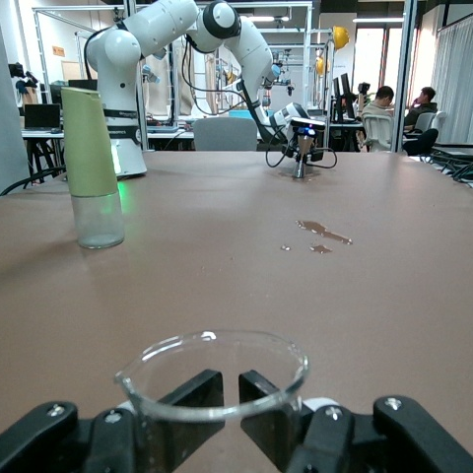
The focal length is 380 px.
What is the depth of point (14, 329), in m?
0.385
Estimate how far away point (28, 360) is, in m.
0.340
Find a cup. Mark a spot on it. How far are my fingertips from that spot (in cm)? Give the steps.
Where the fingertips would meet: at (233, 377), depth ≈ 16.4 cm
Cup: at (213, 394), depth ≈ 14.0 cm
Ahead = object depth − fingertip depth = 14.0 − 16.4 = -2.4 cm
Right of the fingertips ≈ -0.6 cm
Down from the fingertips ≈ -0.2 cm
Distance = √(ahead² + right² + down²) = √((-2.4)² + (-0.6)² + (-0.2)²) = 2.5 cm
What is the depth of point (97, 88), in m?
1.046
